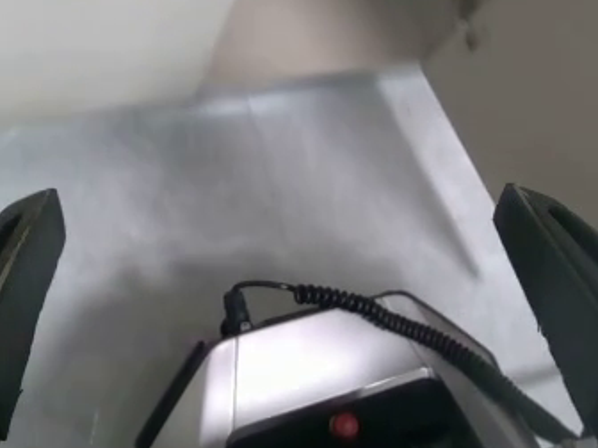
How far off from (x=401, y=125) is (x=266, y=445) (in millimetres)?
632

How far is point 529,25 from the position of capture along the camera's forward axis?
79.4 cm

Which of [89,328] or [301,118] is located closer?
[89,328]

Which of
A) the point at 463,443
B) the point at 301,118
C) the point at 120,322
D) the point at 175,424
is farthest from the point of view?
the point at 301,118

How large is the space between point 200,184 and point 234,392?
1.275ft

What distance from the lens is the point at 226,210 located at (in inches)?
34.85

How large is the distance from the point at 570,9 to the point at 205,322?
0.62 m

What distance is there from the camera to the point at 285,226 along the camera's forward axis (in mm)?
913

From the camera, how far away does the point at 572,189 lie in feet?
2.68

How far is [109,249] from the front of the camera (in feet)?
2.65

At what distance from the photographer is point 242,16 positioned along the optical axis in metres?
0.80

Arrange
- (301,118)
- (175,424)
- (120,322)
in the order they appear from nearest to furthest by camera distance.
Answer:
(175,424)
(120,322)
(301,118)

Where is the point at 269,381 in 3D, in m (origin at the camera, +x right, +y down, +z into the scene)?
(-0.032, 0.162, 0.596)

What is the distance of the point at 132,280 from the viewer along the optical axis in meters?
0.81

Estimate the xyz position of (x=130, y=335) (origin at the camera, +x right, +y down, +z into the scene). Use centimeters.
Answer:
(-23.5, 15.4, 78.8)

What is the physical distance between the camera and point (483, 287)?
1.02 meters

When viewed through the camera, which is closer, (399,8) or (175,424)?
(175,424)

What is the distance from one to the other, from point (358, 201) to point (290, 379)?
42.8 cm

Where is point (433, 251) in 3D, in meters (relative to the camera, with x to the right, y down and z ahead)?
(0.219, 0.046, 0.997)

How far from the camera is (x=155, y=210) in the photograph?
33.28 inches

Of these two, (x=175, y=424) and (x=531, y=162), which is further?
(x=531, y=162)

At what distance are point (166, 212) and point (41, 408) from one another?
1.043ft

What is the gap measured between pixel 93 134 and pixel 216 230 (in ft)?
0.76
